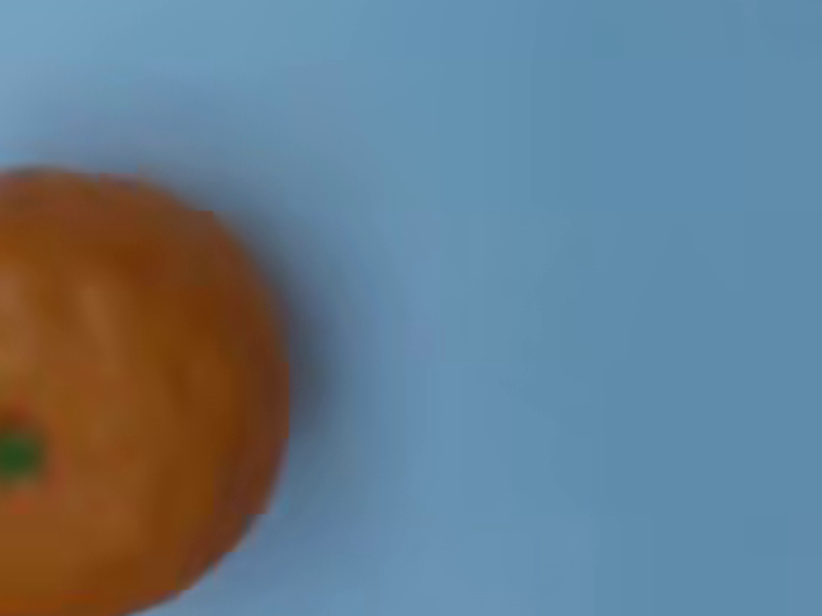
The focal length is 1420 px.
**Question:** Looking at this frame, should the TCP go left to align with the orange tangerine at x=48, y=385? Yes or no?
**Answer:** Yes.

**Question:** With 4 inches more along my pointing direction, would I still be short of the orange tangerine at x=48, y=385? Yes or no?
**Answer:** No.

